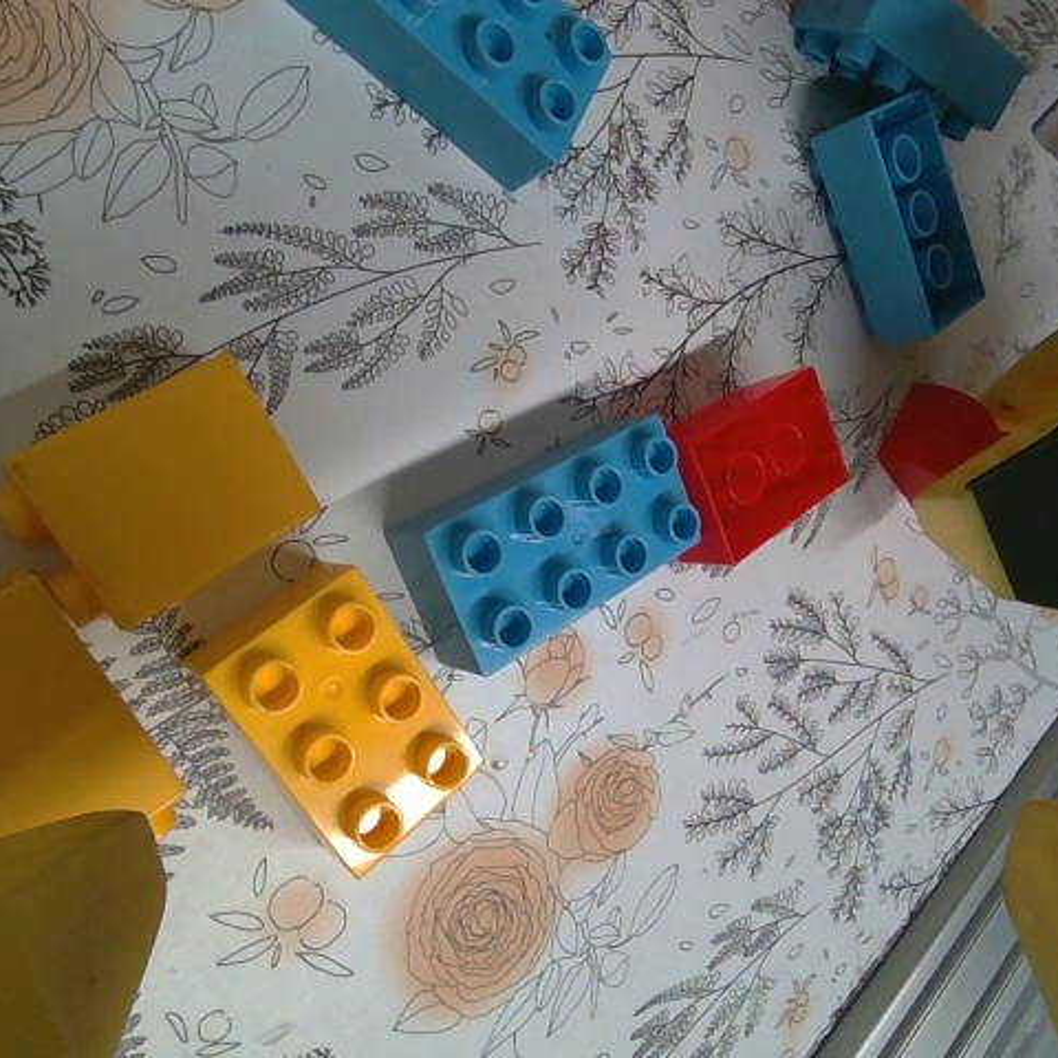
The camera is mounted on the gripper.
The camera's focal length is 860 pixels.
[request] Seen from the reverse side of a transparent slide of this photo, which side of the small red brick at (761, 463) is the orange brick at (344, 715) on: left or right?
[reply] right
[request] To stack the orange brick at (344, 715) on top of the blue brick at (552, 541), which way across the picture must the orange brick at (344, 715) be moved, left or right?
[reply] right
[request] To decrease the gap between the blue brick at (552, 541) and the small red brick at (761, 463) by moving only the blue brick at (552, 541), do I sweep it right or left in the image?
[reply] right
[request] Once the picture is rotated 180 degrees, which would have the smaller top-origin y pixel value, the small red brick at (761, 463) or the orange brick at (344, 715)?
[reply] the orange brick
